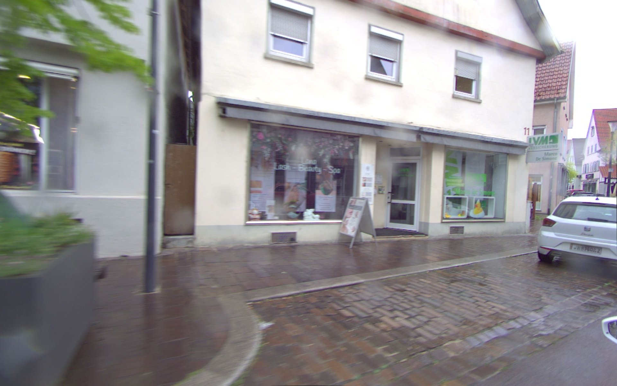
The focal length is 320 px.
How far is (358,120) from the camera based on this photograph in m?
7.80

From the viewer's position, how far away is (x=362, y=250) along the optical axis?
790cm

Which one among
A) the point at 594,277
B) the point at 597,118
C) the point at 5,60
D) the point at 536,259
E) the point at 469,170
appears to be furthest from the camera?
the point at 597,118

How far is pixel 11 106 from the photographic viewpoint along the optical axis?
11.0 ft

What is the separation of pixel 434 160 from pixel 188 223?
6.76 metres

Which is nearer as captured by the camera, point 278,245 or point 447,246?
point 278,245

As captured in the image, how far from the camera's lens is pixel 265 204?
7.36 metres

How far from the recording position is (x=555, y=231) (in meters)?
6.43

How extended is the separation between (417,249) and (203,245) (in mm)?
6068

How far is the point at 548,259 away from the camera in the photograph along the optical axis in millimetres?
6490

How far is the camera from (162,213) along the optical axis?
651cm

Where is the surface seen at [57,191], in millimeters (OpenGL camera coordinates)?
(-4100, 59, -5115)

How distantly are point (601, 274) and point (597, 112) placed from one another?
6360cm

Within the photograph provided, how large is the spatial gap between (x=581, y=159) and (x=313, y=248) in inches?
2684

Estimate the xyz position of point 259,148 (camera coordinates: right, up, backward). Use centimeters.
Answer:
(-127, 111, -776)

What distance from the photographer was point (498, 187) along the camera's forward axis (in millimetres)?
10499

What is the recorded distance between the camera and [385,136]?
8.69 metres

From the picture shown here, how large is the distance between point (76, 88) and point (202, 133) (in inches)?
84.0

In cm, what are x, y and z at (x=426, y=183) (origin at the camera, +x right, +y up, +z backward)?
(334, 33, -913)

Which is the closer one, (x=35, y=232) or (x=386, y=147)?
(x=35, y=232)

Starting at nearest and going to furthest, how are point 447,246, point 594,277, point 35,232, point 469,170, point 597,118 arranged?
point 35,232 < point 594,277 < point 447,246 < point 469,170 < point 597,118

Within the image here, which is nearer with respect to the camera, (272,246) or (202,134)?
(202,134)

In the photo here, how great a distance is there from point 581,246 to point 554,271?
2.17 feet
